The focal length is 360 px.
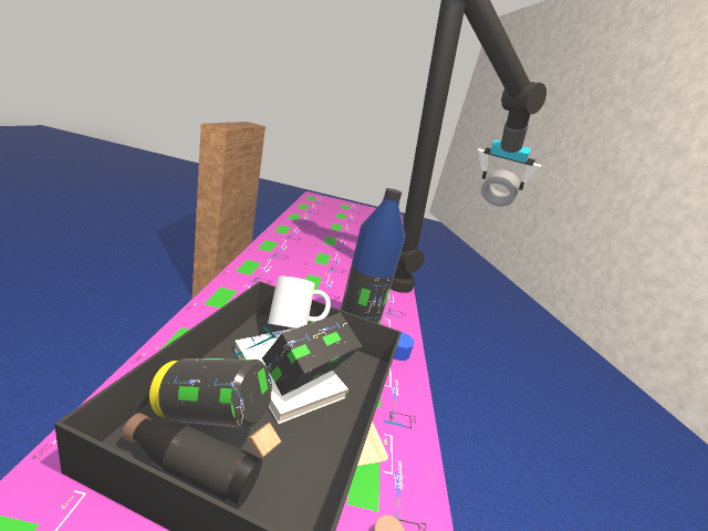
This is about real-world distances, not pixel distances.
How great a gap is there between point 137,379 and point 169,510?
0.170 metres

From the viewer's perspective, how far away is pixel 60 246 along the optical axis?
7.226 feet

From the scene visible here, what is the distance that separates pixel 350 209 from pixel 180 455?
4.540ft

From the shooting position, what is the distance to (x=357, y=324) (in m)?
0.689

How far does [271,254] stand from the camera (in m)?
1.032

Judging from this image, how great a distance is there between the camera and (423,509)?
449mm

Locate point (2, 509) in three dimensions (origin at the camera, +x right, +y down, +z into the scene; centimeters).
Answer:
(-34.5, 24.0, 35.4)

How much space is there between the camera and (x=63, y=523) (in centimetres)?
35.4

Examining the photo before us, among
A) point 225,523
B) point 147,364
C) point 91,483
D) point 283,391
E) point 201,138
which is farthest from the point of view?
point 201,138

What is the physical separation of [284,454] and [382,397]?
19.7 cm

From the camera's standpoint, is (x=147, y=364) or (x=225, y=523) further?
(x=147, y=364)

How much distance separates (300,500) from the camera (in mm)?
422

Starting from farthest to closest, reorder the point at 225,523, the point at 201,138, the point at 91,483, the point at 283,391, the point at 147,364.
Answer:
the point at 201,138, the point at 283,391, the point at 147,364, the point at 91,483, the point at 225,523

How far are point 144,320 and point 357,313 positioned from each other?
1482 mm

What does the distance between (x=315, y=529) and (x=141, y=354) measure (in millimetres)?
379

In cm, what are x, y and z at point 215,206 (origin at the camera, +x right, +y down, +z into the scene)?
(-69.1, -29.4, 179.0)

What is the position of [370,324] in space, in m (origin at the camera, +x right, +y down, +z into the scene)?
(0.030, 0.112, 0.681)

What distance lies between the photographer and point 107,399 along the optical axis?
1.380ft

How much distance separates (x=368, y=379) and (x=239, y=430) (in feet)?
0.777

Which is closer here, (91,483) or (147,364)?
(91,483)

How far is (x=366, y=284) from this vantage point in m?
0.679

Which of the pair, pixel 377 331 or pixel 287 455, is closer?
pixel 287 455

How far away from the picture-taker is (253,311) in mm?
736
